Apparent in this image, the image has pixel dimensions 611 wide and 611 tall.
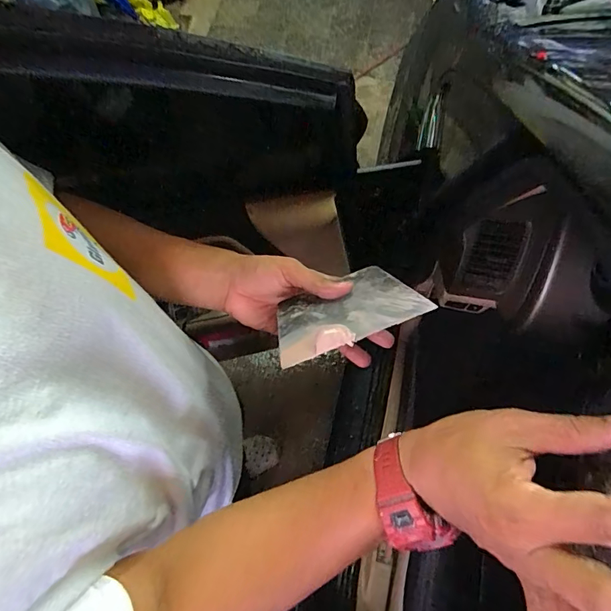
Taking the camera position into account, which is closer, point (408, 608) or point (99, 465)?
point (99, 465)

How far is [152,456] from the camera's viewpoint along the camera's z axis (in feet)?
1.078

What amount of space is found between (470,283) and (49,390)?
0.633 meters

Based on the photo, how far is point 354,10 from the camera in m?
2.110

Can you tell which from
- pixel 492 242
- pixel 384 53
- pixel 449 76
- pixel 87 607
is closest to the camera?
pixel 87 607

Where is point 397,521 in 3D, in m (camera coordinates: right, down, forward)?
(0.064, 0.149, 0.295)

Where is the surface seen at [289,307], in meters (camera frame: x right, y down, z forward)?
(-0.017, 0.002, 0.436)

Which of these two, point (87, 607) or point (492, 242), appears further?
point (492, 242)

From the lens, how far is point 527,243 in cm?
65.7

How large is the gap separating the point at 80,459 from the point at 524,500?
25.2 cm

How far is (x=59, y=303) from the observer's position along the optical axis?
0.271 meters

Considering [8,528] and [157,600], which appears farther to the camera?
[157,600]

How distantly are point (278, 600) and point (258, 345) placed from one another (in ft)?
2.554

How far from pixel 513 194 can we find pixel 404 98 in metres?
1.323

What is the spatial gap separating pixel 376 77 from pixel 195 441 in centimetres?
204.5

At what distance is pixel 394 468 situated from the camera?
0.309 m

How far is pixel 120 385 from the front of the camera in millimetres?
327

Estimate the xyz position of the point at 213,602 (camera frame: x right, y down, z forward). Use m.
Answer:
(-0.063, 0.203, 0.292)

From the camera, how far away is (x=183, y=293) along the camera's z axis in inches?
18.21

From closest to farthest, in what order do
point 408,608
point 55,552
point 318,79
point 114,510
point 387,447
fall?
point 55,552 → point 114,510 → point 387,447 → point 318,79 → point 408,608

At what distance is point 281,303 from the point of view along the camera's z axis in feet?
1.456

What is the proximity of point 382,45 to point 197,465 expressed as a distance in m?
2.166

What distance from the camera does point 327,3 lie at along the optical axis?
2154 millimetres
